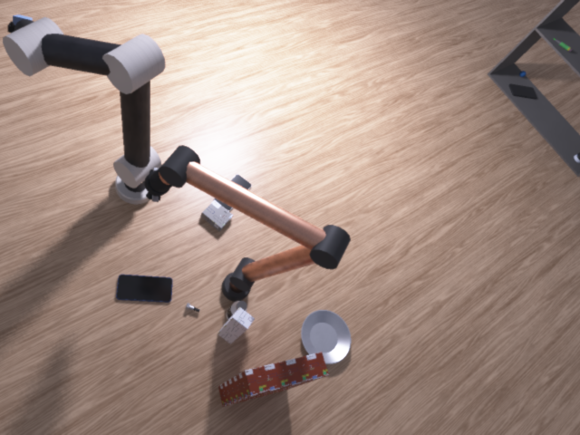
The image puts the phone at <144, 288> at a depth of 1.36 metres.
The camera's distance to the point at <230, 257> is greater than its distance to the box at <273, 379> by 0.43 metres.
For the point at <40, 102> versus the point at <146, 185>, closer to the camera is the point at <146, 185>.
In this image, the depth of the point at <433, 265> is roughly 1.77 metres.
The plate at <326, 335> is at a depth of 1.50 metres.
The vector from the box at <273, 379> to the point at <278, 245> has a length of 0.58 metres.
